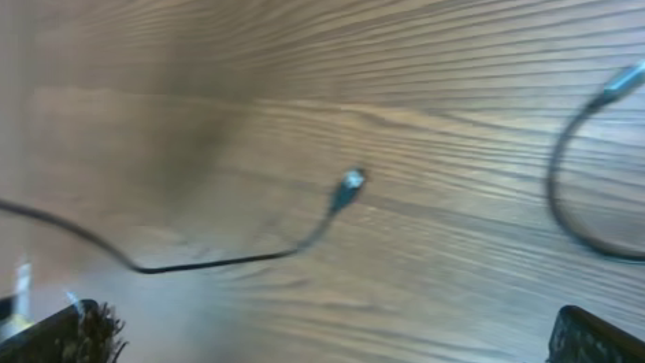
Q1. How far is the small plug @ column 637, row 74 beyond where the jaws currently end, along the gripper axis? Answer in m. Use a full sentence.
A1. In the pointing direction, the distance still to close between the jaws and the small plug @ column 637, row 74 is 0.191m.

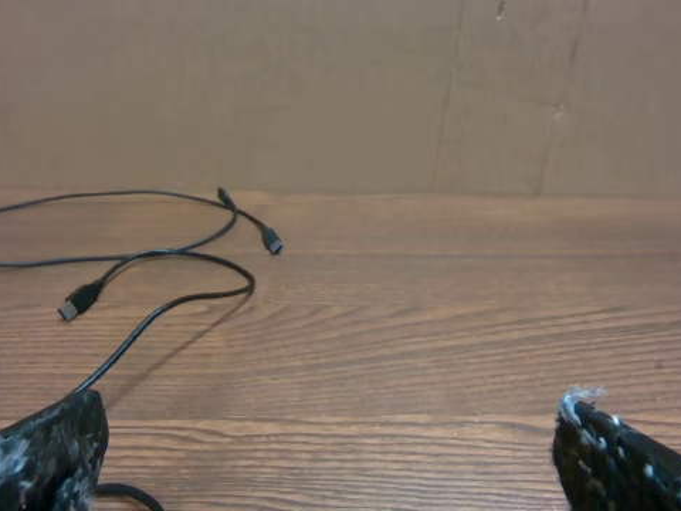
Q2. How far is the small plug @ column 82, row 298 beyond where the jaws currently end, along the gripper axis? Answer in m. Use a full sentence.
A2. In the pointing direction, the distance still to close between the jaws and the small plug @ column 82, row 298 is 0.267m.

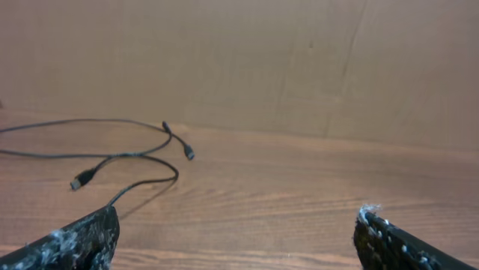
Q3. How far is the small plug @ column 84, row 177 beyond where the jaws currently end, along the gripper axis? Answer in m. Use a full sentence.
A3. In the pointing direction, the distance still to close between the jaws and the small plug @ column 84, row 177 is 0.239m.

